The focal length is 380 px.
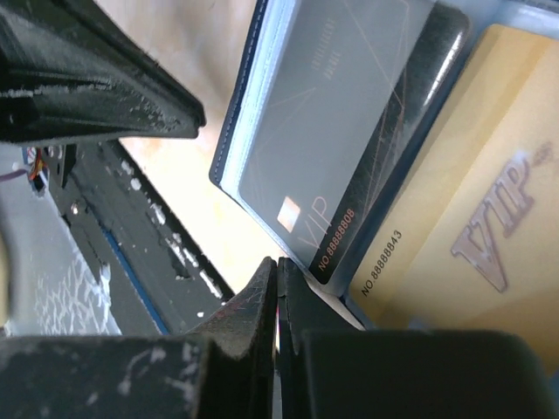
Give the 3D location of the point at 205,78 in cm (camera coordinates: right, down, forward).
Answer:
(-3.4, -6.1, 17.7)

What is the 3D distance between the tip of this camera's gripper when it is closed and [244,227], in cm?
3.2

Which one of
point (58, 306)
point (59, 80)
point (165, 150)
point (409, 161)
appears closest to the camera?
point (409, 161)

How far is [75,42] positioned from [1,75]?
38 millimetres

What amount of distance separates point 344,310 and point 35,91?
5.38 inches

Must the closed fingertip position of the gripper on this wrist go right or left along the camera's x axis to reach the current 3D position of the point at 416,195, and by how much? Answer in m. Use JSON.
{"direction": "right", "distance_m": 0.036}

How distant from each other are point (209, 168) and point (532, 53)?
140 millimetres

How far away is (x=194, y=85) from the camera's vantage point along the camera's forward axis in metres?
0.18

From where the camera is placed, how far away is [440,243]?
95 mm

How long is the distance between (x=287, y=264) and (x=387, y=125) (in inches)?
2.24

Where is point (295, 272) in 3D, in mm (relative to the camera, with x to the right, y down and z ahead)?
(5, 20, 121)

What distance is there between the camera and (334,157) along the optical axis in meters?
0.12

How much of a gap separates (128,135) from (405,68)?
0.381 ft

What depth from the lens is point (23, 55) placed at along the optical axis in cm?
13.8

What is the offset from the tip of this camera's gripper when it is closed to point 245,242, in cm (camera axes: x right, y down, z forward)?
(-1.6, -0.7, 2.4)

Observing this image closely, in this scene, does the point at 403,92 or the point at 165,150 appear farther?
the point at 165,150

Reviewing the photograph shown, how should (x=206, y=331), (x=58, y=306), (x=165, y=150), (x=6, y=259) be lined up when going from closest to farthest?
(x=206, y=331), (x=165, y=150), (x=58, y=306), (x=6, y=259)

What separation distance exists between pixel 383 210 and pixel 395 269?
0.056 ft

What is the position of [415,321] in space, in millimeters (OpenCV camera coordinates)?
(38, 31, 103)

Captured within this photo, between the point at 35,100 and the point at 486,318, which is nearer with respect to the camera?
the point at 486,318

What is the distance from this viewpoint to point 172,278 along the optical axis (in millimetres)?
224

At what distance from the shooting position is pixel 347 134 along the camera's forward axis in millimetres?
111

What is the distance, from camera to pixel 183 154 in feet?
0.66

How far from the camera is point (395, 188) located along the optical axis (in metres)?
0.10

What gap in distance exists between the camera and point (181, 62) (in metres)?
0.19

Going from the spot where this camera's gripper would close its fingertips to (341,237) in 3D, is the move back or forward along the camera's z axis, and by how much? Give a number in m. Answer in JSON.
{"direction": "back", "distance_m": 0.031}
